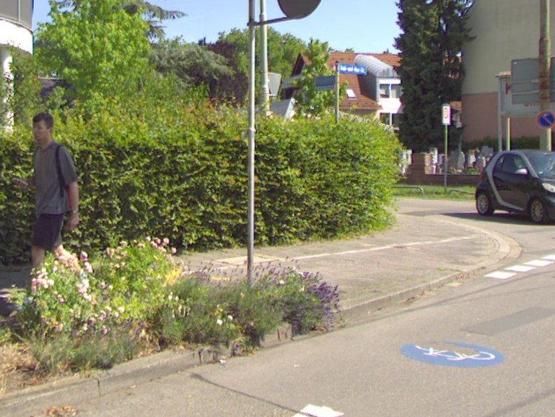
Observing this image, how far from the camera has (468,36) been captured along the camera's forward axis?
1899 inches

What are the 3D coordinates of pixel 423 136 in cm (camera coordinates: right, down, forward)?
(918, -461, 4922)

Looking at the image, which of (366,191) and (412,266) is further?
(366,191)

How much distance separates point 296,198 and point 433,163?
22661mm

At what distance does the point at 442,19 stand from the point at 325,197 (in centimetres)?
4009

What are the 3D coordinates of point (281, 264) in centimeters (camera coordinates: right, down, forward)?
(3, 68, 950)

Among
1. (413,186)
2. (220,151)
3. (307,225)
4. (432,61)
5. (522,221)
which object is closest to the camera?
(220,151)

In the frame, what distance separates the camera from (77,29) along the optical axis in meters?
20.8

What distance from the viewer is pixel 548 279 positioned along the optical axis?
935 centimetres

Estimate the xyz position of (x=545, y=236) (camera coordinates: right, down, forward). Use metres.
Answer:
(4.50, 0.42, 13.71)

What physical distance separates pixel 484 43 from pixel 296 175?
39.9 metres

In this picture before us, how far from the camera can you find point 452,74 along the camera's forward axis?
1917 inches

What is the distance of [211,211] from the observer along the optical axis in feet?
34.9

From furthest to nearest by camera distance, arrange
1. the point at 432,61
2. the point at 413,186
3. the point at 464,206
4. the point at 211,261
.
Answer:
1. the point at 432,61
2. the point at 413,186
3. the point at 464,206
4. the point at 211,261

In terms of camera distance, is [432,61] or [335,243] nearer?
[335,243]

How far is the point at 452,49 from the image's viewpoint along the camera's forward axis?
48.4 metres

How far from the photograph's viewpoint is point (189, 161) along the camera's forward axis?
1021 cm

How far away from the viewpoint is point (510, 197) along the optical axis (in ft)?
58.0

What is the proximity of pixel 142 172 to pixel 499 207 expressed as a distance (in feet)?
36.4

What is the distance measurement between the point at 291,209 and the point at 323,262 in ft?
7.21

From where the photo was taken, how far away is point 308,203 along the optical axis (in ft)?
39.8

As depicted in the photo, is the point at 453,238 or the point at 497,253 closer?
the point at 497,253

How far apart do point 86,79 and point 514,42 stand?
33696 mm
